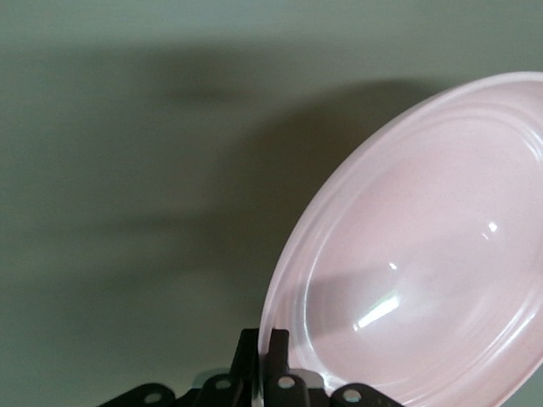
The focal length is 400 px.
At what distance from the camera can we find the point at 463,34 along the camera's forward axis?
220 millimetres

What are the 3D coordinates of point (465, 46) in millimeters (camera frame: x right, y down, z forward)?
(113, -91, 223)

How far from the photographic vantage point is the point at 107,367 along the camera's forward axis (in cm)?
28.8

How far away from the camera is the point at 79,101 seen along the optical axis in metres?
0.21

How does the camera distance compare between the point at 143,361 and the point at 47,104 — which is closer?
the point at 47,104

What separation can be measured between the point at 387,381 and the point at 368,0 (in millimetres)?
205

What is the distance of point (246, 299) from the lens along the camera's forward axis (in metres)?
0.28

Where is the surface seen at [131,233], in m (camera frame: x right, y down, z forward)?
(-0.085, 0.018, 0.245)

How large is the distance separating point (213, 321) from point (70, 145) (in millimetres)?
148

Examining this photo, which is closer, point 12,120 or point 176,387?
point 12,120

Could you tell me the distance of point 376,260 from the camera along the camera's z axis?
0.19 metres

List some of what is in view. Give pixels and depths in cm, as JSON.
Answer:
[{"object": "plate", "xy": [449, 250], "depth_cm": 19.5}]

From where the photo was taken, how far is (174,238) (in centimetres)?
25.0

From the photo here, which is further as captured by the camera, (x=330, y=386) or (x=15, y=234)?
(x=15, y=234)

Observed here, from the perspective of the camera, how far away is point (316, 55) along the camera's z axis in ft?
0.70

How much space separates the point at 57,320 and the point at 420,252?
233 millimetres

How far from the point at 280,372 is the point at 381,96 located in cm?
16.8

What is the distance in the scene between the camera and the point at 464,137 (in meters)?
0.17
